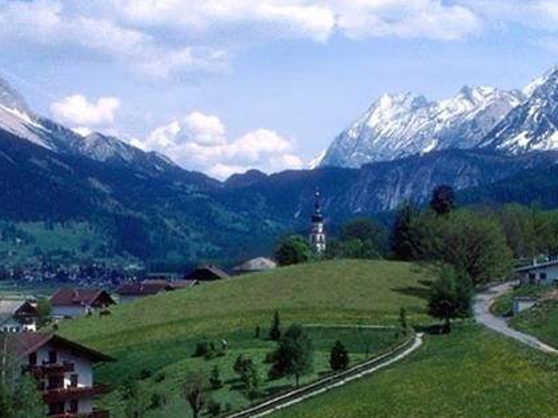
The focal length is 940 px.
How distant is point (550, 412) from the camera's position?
5144 cm

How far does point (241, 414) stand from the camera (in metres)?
69.8

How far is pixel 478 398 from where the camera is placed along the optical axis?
5894cm

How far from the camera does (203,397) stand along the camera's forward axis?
78.4m

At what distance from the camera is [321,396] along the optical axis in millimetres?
70428

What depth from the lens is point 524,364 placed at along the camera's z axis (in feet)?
223

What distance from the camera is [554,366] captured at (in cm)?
6566
